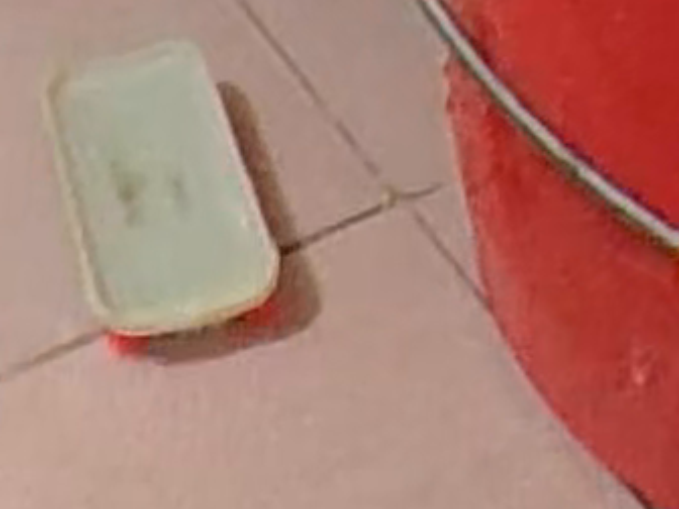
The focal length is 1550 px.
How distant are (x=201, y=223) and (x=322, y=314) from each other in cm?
5.6

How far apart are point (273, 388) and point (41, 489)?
0.293 feet

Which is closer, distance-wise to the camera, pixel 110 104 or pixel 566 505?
pixel 566 505

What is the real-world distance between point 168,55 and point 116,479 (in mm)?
175

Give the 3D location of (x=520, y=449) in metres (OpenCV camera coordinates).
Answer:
(0.060, 0.065, 0.532)

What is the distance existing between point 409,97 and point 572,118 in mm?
296

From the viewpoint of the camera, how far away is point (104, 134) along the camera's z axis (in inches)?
23.14

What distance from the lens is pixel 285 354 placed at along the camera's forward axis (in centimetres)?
56.2

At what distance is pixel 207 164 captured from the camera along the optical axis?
1.899 ft

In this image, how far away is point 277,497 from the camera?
523 mm

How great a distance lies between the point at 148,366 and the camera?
1.827ft

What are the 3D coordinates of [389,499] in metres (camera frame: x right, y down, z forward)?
(0.016, 0.081, 0.523)

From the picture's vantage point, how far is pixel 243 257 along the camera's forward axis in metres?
0.545

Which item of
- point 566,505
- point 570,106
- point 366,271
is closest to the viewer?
point 570,106

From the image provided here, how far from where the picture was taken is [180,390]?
55.2 cm

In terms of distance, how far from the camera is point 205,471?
1.735 feet

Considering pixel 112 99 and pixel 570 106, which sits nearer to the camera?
pixel 570 106

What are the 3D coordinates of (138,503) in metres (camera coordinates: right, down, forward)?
(-0.067, 0.084, 0.520)

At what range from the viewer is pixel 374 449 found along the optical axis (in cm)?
53.4

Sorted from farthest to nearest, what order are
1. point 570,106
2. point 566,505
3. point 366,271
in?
point 366,271 → point 566,505 → point 570,106

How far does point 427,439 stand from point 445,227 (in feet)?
0.311

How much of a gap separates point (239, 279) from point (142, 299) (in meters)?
0.035

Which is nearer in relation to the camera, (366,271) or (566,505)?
(566,505)
